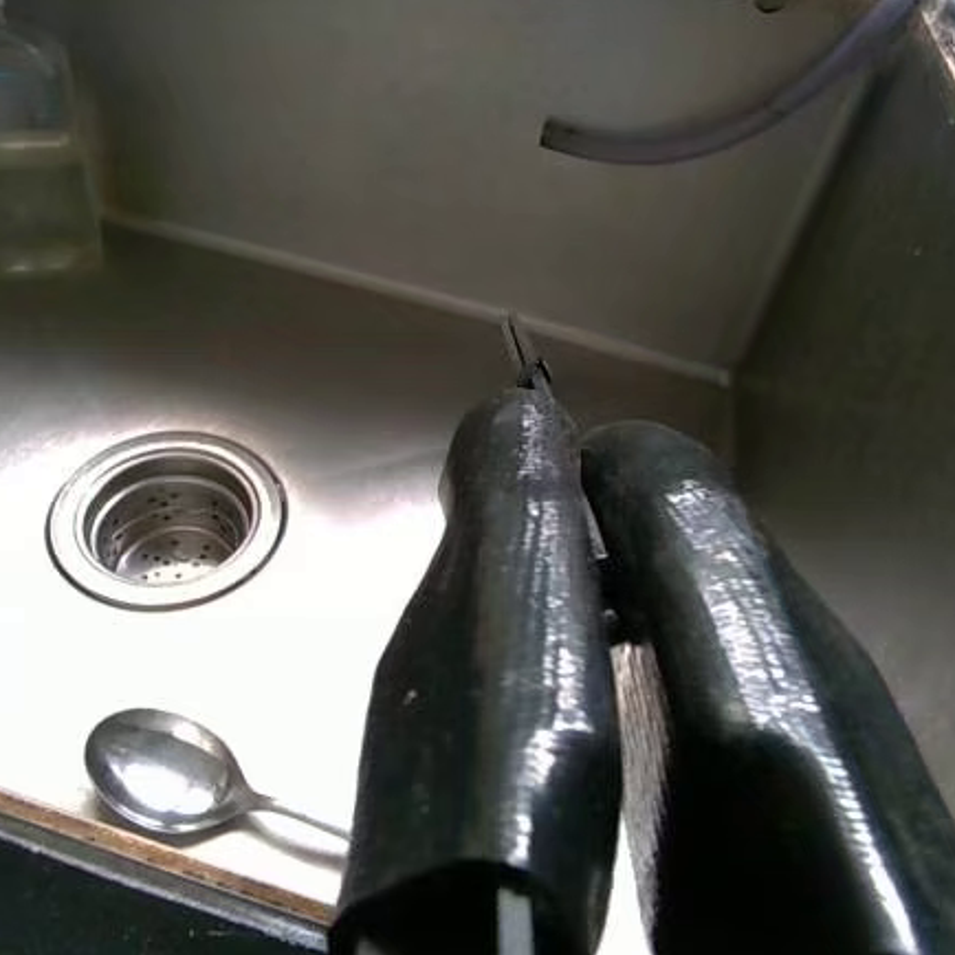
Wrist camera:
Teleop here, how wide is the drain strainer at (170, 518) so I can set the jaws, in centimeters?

10.5 cm

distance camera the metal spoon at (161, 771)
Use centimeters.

31.4 cm

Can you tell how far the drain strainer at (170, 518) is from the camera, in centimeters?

42.3 cm

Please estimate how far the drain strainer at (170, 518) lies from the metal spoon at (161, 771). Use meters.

0.138 m

